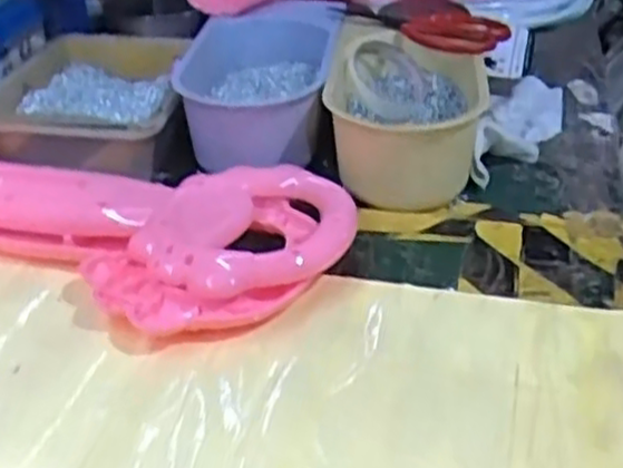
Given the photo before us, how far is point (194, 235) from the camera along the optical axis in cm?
63.8

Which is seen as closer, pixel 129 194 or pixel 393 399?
pixel 393 399

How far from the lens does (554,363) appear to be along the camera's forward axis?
1.769 feet

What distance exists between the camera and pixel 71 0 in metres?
0.983

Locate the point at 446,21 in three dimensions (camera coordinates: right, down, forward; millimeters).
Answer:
(140, -220, 853)

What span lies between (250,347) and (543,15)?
0.737m

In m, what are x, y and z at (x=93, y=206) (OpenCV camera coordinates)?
(-0.172, -0.022, 0.667)

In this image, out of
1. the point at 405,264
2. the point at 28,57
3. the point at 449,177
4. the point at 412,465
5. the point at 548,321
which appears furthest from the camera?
the point at 28,57

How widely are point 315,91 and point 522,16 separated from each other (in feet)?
1.679

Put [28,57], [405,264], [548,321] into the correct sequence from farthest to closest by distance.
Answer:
[28,57]
[405,264]
[548,321]

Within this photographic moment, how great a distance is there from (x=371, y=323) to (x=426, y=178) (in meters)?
0.174

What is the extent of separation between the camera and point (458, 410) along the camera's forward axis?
1.671 feet

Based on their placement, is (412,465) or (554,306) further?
(554,306)

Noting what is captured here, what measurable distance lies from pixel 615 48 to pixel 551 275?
1.556 metres

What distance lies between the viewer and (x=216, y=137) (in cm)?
74.7

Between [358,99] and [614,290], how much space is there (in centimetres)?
32.4

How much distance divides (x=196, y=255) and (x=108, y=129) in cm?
20.8

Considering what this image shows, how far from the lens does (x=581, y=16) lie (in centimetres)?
113.9

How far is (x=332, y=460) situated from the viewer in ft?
1.575

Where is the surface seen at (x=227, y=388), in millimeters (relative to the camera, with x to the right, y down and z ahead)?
(-53, 98, 532)

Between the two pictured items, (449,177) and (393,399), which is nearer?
(393,399)

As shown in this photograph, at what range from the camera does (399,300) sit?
0.600 m

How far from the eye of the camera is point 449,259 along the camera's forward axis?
639 mm
